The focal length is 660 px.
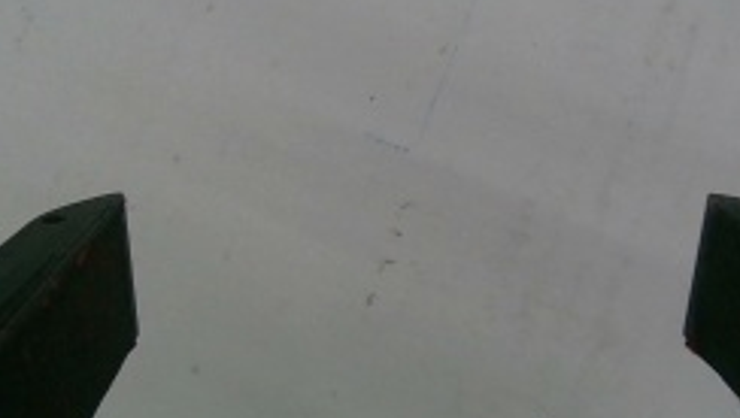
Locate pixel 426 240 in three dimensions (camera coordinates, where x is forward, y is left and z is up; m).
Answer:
(0.196, -0.016, -0.009)

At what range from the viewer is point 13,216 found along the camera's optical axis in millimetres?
210

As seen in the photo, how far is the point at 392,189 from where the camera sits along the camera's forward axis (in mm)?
198

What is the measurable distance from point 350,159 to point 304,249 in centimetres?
3.1

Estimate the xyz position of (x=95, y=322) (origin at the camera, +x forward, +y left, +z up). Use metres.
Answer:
(0.084, 0.035, -0.015)

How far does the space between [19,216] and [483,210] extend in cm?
14.8

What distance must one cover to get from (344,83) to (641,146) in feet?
0.29

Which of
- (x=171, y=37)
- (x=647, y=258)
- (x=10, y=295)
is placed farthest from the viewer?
(x=171, y=37)

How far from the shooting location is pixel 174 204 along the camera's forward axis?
0.671ft

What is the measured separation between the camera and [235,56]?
0.679 feet

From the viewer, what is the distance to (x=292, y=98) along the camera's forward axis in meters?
0.20

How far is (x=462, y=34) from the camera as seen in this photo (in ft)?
0.66

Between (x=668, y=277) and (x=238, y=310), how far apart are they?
0.12 meters

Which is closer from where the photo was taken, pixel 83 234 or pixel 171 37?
pixel 83 234

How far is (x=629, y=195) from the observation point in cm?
19.1

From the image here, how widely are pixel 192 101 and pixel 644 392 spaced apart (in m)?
0.16

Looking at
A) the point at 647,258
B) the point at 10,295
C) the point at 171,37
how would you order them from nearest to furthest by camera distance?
the point at 10,295 < the point at 647,258 < the point at 171,37

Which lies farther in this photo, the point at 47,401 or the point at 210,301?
the point at 210,301

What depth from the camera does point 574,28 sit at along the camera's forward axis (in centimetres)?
19.7

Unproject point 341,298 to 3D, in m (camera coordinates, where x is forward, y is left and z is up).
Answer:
(0.197, 0.009, -0.026)

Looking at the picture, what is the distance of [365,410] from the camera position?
193mm

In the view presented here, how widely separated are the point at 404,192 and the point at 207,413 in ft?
0.29

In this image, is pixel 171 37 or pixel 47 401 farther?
pixel 171 37
